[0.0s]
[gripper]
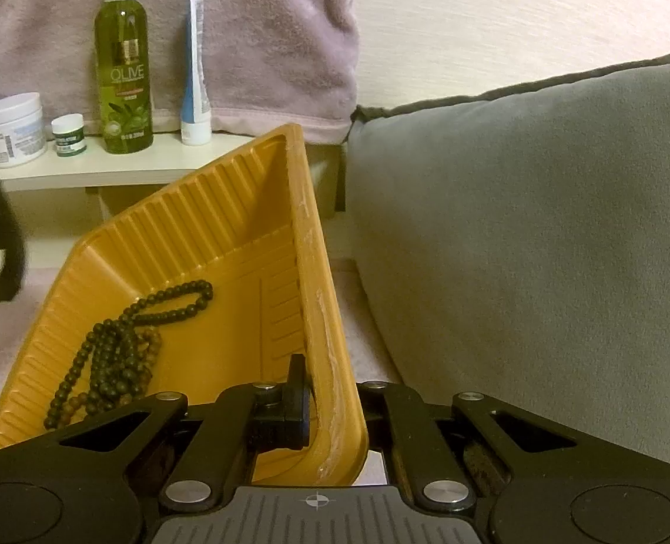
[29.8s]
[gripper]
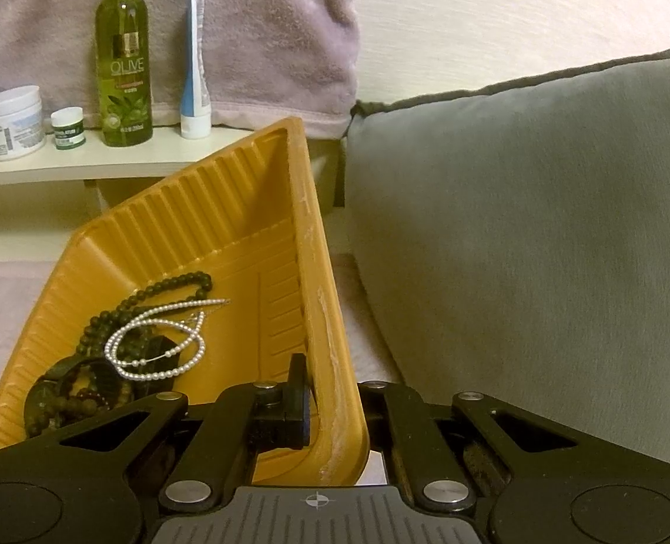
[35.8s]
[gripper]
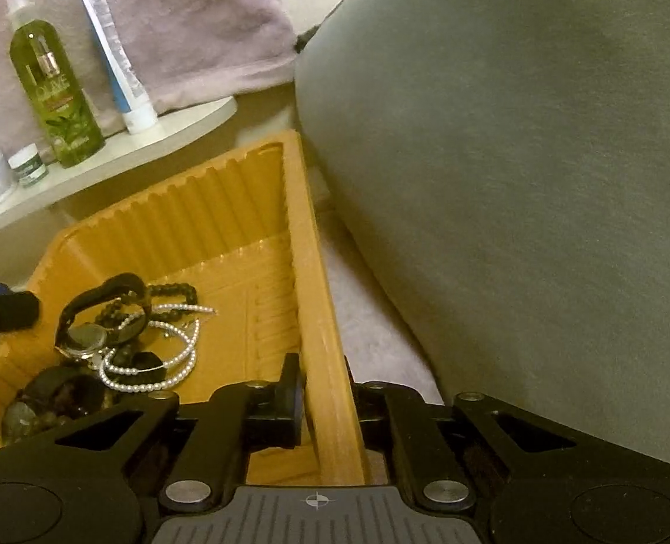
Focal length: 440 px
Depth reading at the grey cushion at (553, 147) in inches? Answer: Approximately 4.7in.
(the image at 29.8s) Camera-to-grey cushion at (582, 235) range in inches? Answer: Approximately 7.3in.
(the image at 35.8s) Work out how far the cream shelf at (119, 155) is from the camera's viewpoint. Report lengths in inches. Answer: Approximately 12.0in.
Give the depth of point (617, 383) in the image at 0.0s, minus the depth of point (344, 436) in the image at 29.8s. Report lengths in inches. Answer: 3.0in.
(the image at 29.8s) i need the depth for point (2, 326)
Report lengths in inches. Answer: Approximately 11.0in.
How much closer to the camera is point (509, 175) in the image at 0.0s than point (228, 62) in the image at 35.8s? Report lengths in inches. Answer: 4.6in.
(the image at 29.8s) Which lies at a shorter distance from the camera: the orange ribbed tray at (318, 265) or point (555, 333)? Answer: The orange ribbed tray at (318, 265).
